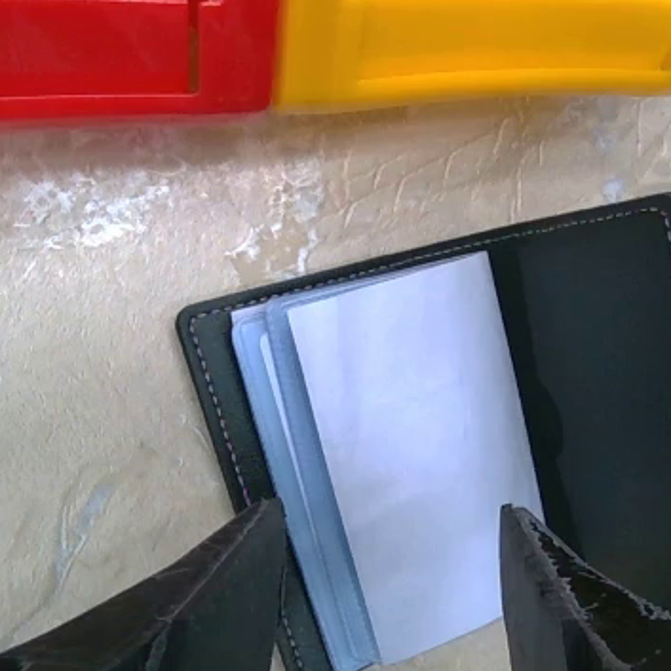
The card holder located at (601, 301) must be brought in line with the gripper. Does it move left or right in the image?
left

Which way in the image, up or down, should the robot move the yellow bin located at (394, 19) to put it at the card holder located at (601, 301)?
down

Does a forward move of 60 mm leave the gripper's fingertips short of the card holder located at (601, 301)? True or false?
false

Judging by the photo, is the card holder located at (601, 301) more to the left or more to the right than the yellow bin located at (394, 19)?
right

